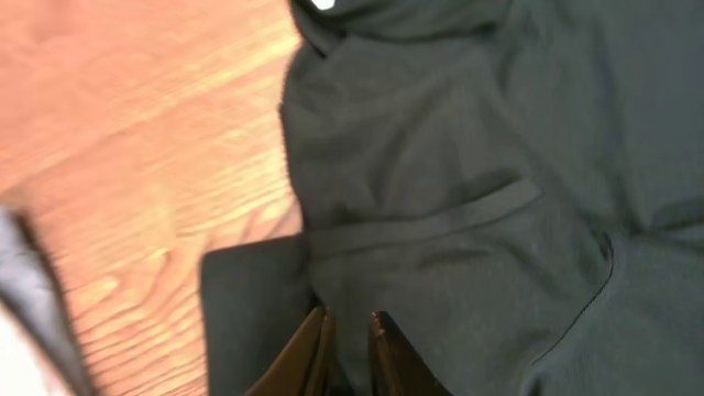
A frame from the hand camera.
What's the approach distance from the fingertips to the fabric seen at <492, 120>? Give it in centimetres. 15.5 centimetres.
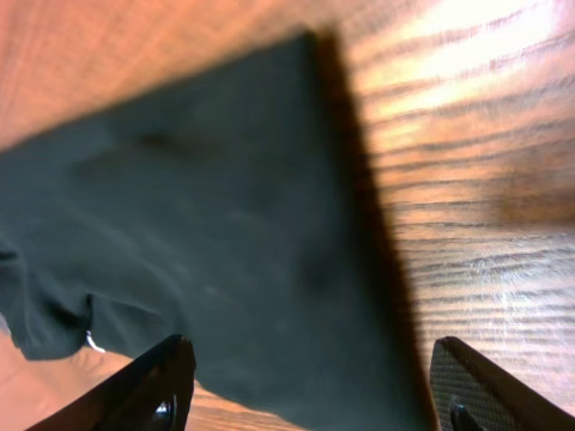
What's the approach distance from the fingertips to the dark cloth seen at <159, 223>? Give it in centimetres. 9.6 centimetres.
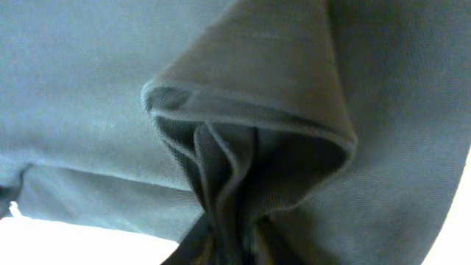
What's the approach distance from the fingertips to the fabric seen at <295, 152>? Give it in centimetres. 1.6 centimetres.
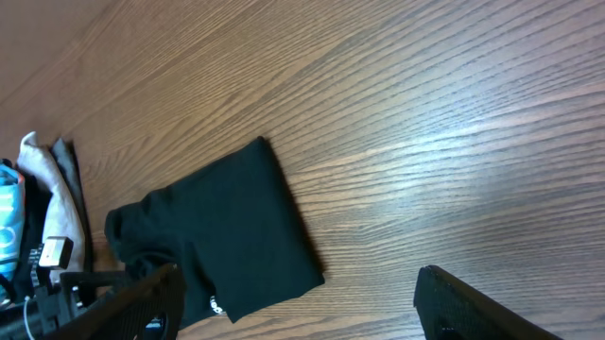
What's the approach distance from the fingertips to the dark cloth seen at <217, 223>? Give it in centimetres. 24.9 centimetres.
